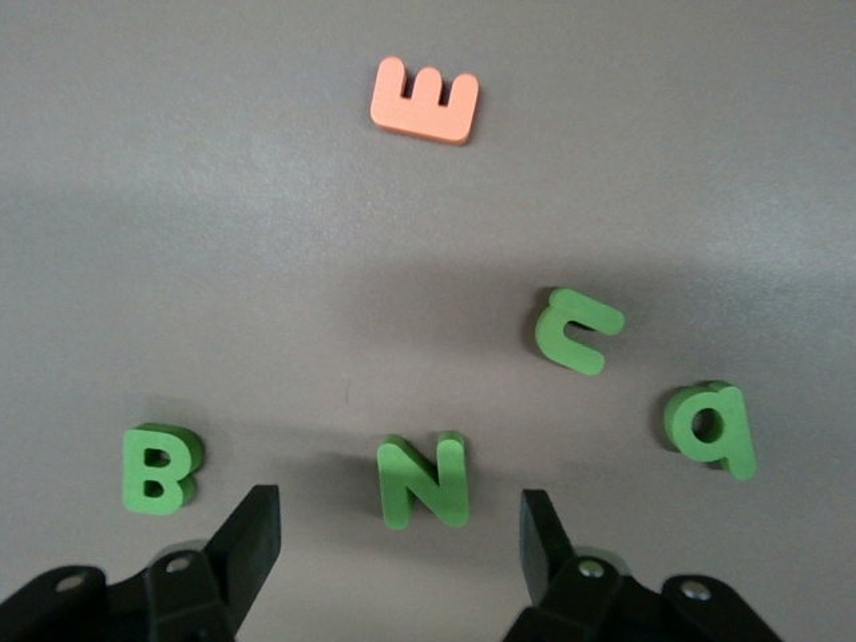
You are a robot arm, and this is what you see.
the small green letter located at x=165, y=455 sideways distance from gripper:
0.088 metres left
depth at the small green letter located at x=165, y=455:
0.189 metres
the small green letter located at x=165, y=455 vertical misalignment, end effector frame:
0.013 metres up
